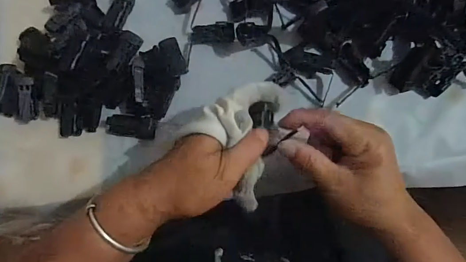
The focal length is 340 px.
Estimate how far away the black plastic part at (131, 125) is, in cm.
35.0
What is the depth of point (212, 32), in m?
0.365
